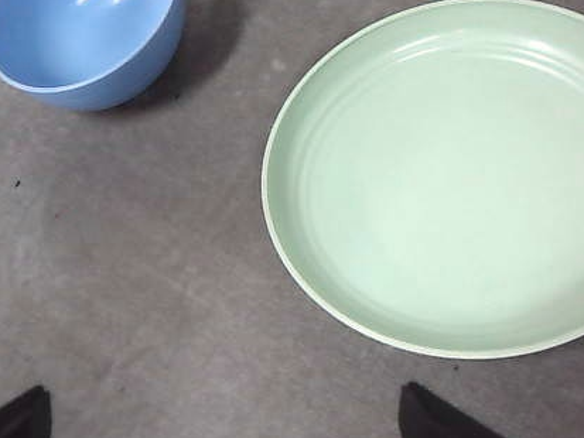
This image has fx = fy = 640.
Project the fingertip-to-blue bowl seen at (88,12) vector onto the approach axis: how long is it?
(1) 0.20 metres
(2) 0.11 metres
(3) 0.38 metres
3
Fingertips: closer than 0.1 metres to the green plate seen at (468,170)?
(1) Yes
(2) No
2
Where is the blue bowl seen at (88,12) vertically relative to where my hand is pointing, in the wrist camera image?
(1) down 0.07 metres
(2) up 0.07 metres
2
what sideways move puts the gripper in line with the blue bowl seen at (88,12)?
(1) left 0.10 metres
(2) right 0.10 metres
1
